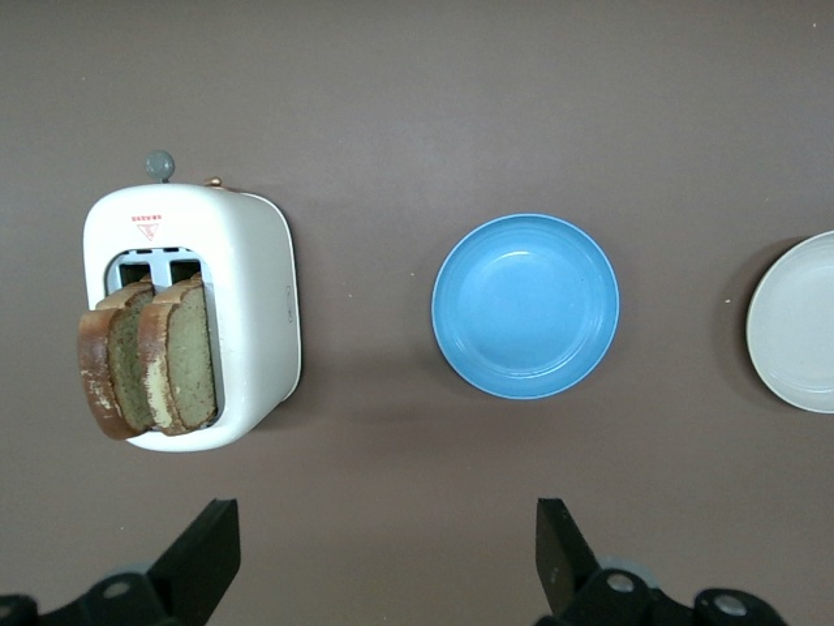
Locate the bread slice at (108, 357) in 3D relative to the camera. Output x, y, z in cm, where the axes are x right, y down, z forward. (-21.3, 2.7, 34.1)
